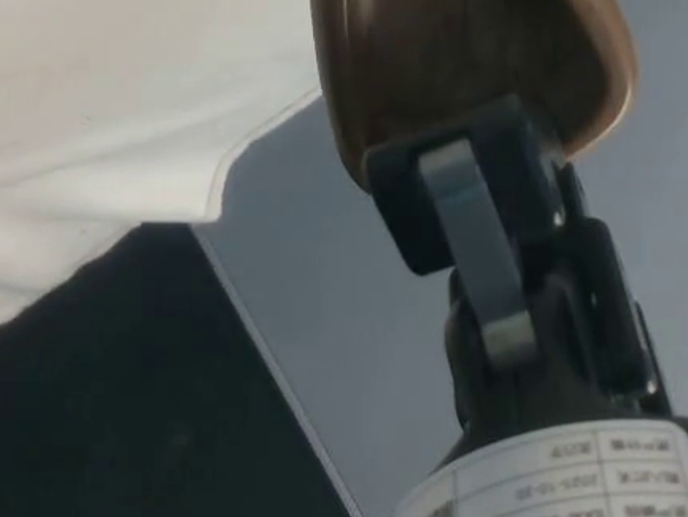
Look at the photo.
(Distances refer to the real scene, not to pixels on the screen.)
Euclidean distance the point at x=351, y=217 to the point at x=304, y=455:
0.43 meters
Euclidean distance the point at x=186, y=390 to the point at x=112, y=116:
1.08 meters
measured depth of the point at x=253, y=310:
1.59 meters
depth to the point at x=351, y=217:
1.46 meters
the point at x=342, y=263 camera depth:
1.49 meters
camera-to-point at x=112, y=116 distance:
0.50 meters
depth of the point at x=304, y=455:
1.61 meters
